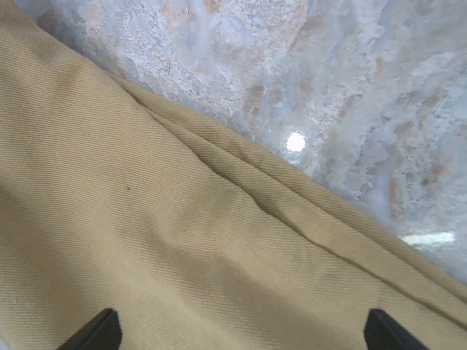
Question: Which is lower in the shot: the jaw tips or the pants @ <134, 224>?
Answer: the jaw tips

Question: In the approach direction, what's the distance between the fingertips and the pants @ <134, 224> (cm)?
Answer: 6.6 cm

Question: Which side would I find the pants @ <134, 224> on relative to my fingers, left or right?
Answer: left

